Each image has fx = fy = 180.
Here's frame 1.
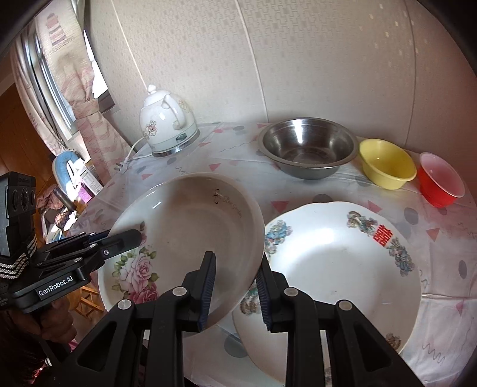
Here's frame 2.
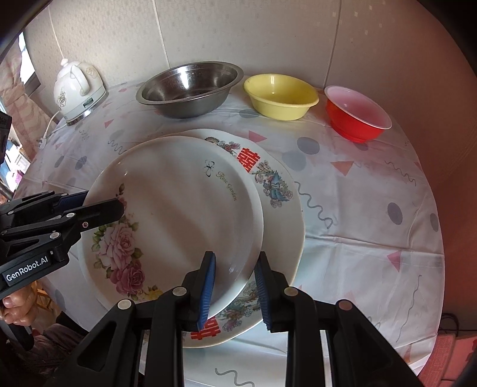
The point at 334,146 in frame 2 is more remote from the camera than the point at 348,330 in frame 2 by 17 centimetres.
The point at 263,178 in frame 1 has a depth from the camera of 31 centimetres.
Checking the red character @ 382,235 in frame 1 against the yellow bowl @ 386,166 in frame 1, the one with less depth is the red character.
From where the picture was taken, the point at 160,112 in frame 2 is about 25 centimetres away.
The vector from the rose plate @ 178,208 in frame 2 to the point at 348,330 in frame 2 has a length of 14 centimetres.
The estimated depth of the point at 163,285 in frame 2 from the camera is 12 centimetres.
